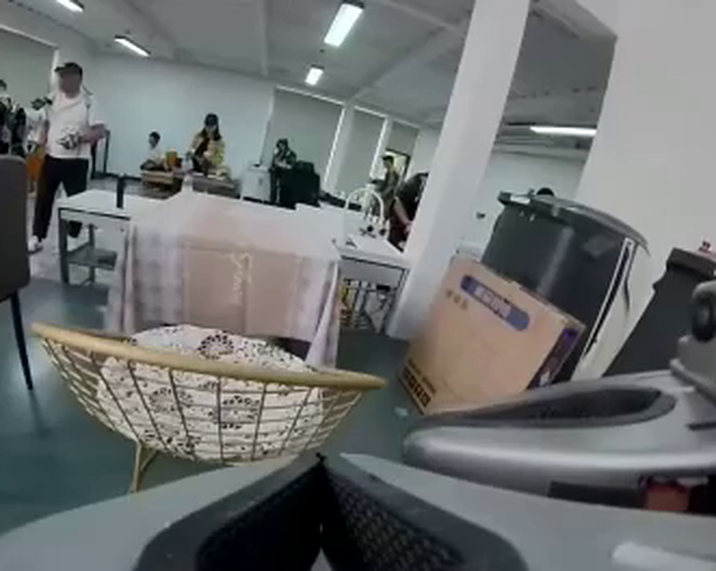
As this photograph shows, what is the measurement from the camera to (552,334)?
3.231 ft

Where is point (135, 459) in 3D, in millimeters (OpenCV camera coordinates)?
(-656, 525, 769)

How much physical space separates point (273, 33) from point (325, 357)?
14.904 feet

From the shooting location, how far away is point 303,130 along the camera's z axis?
5.291 m

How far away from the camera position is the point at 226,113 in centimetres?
497.1

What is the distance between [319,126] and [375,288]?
4.157 m

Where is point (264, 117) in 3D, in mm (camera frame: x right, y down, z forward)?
(-1542, -2899, 5116)

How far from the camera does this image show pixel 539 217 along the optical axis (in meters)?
1.285

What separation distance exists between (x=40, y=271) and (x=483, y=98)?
275.3 cm

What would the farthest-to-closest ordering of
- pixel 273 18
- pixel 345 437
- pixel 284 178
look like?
1. pixel 284 178
2. pixel 273 18
3. pixel 345 437

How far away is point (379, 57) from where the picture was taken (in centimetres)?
388.9

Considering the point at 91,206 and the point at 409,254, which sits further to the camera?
the point at 409,254

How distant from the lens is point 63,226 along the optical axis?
4.317 ft

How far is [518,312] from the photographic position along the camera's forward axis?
1123mm

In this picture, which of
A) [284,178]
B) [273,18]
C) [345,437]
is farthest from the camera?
[284,178]

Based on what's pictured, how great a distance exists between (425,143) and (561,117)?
85.62 inches

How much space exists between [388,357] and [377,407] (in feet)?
1.481

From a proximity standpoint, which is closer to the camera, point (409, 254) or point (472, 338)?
point (472, 338)

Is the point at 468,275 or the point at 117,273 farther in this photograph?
the point at 468,275

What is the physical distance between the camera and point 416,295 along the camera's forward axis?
1961 millimetres

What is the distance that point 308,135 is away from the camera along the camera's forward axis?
17.483 feet

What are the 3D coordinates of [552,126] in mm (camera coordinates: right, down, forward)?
(2696, -2170, 3978)

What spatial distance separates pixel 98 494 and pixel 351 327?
1.603 meters
